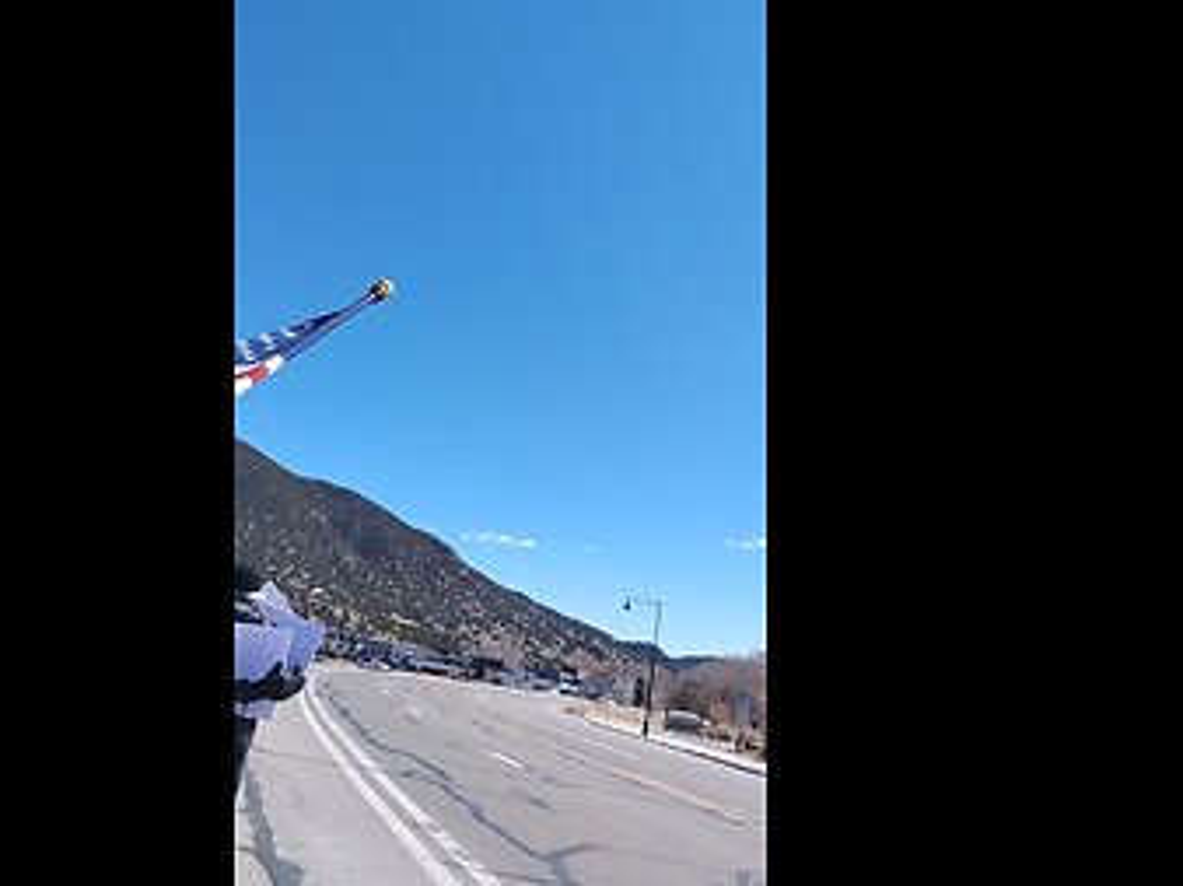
- I'd like the distance from the camera to the flag at (292, 341).
[a] 0.62 meters
[b] 1.16 meters
[c] 4.08 meters
[d] 2.17 meters
- c
